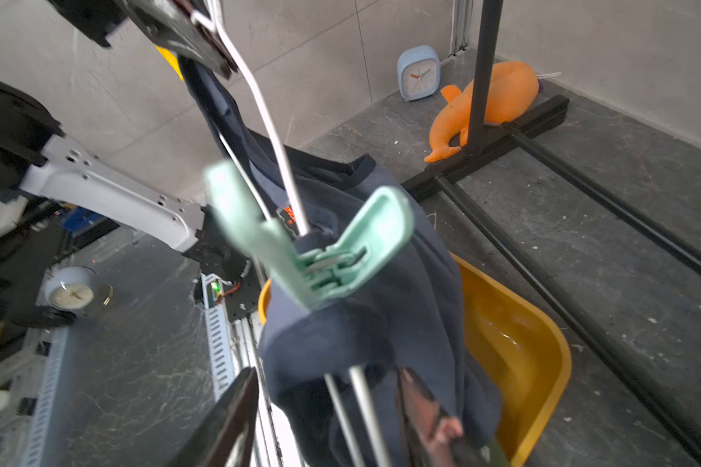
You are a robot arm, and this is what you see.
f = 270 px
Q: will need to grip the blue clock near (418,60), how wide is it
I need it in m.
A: 0.093 metres
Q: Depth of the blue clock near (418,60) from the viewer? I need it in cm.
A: 60.0 centimetres
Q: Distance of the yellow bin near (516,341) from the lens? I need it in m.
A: 0.347 metres
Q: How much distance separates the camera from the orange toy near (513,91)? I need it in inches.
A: 19.3 inches
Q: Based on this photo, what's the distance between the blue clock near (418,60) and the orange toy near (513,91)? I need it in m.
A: 0.208 metres
